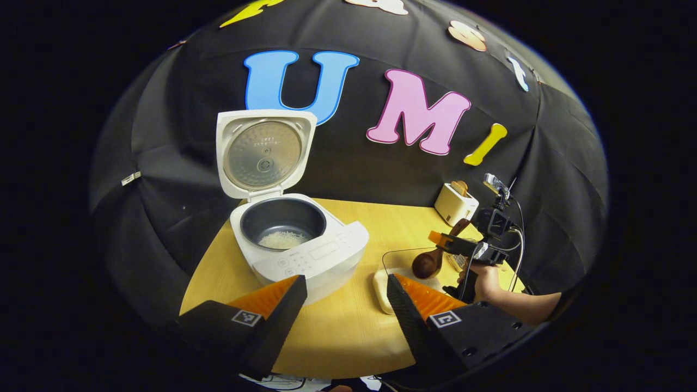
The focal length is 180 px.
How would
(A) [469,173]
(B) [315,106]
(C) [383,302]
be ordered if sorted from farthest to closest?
(A) [469,173] → (B) [315,106] → (C) [383,302]

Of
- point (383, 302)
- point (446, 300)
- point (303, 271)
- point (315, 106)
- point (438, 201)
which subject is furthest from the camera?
point (438, 201)

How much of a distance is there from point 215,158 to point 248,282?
19.90 inches

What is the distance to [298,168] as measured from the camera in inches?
18.16

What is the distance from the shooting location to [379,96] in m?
0.43

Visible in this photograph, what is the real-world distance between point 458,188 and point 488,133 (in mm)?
337

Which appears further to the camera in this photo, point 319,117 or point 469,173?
point 469,173

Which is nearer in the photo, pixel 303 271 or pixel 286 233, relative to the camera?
pixel 303 271

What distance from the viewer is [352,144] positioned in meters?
0.55

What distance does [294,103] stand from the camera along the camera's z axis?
41.5 centimetres

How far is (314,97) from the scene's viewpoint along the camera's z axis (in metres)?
0.41

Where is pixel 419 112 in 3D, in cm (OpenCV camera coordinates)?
(23.2, -32.9, 47.1)

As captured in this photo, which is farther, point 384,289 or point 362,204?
point 362,204

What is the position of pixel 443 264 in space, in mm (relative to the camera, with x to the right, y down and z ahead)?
(334, 253, 509)

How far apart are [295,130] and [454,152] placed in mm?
607

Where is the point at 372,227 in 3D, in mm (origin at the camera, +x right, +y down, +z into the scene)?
(91, 114, 647)

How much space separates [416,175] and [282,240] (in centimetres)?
58.0

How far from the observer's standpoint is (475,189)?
773 millimetres

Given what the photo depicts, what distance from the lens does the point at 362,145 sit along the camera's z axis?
557 mm

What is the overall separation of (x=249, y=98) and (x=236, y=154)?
9.58 inches

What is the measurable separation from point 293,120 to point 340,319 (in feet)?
1.71

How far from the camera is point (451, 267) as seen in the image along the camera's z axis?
0.50 metres

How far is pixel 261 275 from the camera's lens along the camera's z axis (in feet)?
0.66
